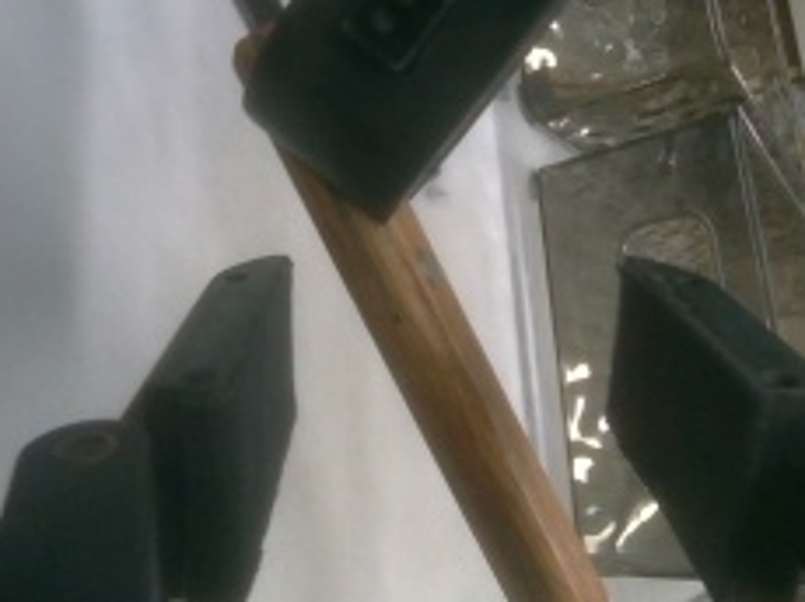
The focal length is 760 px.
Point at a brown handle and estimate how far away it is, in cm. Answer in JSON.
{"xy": [383, 253], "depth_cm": 9.8}
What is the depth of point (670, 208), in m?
0.260
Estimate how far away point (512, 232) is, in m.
0.274
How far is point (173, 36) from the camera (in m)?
0.154
